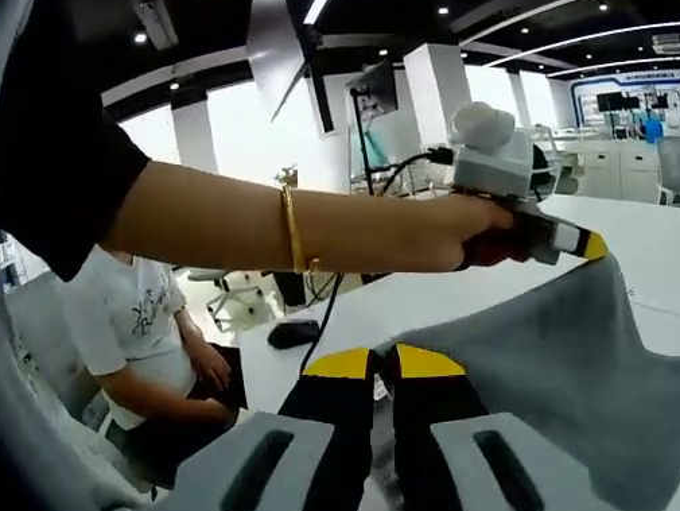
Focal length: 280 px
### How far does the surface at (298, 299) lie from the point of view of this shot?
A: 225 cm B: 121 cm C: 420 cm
A

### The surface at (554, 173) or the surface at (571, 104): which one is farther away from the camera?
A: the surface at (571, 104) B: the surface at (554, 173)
A

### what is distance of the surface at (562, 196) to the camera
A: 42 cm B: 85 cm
B

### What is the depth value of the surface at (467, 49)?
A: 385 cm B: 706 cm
A

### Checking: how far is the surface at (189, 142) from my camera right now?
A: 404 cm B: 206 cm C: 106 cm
A

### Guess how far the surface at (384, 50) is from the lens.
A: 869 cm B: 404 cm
B

